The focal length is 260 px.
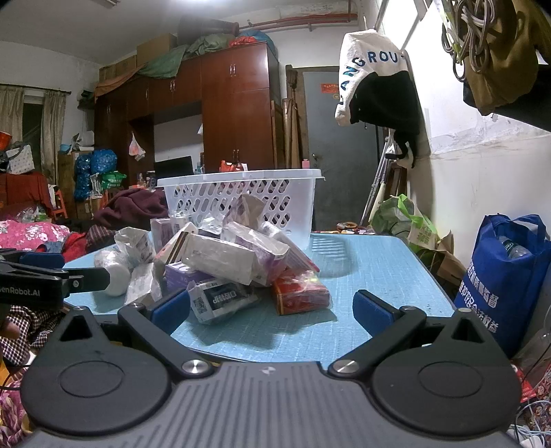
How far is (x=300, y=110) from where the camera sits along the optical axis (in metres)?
2.76

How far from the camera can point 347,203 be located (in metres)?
2.75

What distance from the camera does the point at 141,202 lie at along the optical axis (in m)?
1.12

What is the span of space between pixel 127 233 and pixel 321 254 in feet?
0.92

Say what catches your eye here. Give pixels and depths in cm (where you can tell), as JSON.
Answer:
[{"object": "red box", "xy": [300, 293], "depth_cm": 22.4}, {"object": "white QR-code box", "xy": [220, 300], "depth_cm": 20.9}, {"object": "blue shopping bag", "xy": [506, 276]}, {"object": "basket", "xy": [295, 202], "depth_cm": 38.5}]

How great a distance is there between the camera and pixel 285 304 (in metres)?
0.22

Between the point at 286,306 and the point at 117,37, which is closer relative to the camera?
the point at 286,306

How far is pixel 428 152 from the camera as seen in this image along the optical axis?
110.1cm

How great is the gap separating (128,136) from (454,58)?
3524 mm

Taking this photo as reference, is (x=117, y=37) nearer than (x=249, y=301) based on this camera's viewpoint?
No

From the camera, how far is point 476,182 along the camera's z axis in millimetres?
656

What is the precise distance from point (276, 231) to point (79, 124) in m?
4.43

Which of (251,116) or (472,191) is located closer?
(472,191)

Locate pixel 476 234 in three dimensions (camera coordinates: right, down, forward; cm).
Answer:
(69.6, 1.4, 67.8)

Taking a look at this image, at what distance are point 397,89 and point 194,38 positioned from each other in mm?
2627

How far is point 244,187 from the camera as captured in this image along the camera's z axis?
0.38 meters

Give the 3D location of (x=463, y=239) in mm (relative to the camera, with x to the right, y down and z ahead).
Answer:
(721, 36, 779)

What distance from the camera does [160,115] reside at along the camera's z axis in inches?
113.95
